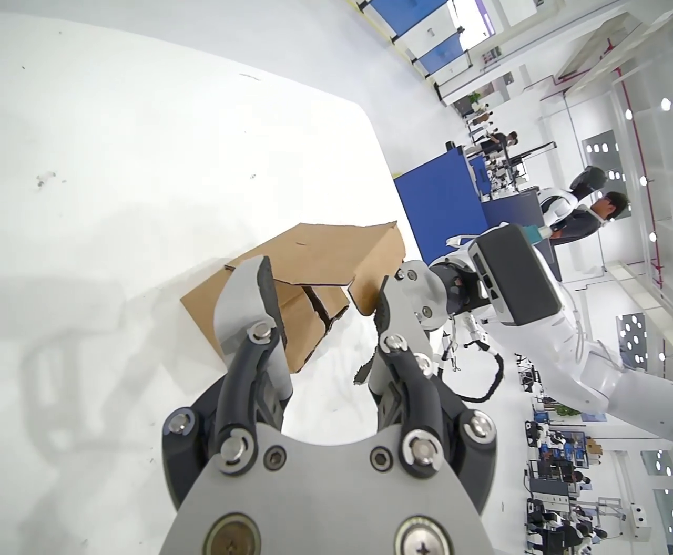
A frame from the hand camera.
Which is closer to the camera if you compare the spot at pixel column 381, row 96 and the spot at pixel column 471, row 232?
(A) the spot at pixel column 381, row 96
(B) the spot at pixel column 471, row 232
B
In terms of depth, which comes first from the camera: the spot at pixel column 165, row 269 or the spot at pixel column 397, row 340?
(A) the spot at pixel column 165, row 269
(B) the spot at pixel column 397, row 340
B
Tell me the distance between the camera and the spot at pixel column 555, row 295.
(A) 80 mm
(B) 20 mm
(C) 40 mm
(D) 160 mm
D
Tell me which of the spot at pixel column 196, row 76 and the spot at pixel column 526, row 503 sits nearer to the lens.
(A) the spot at pixel column 526, row 503
(B) the spot at pixel column 196, row 76
B
Roughly how far is the spot at pixel column 555, row 295 from the spot at pixel column 471, row 232 in the actual scene?
(A) 413 mm
(B) 892 mm
B
Work out how far the spot at pixel column 165, row 269 is from the spot at pixel column 526, row 503.
(A) 31782 mm
(B) 15259 mm
(C) 7326 mm
C
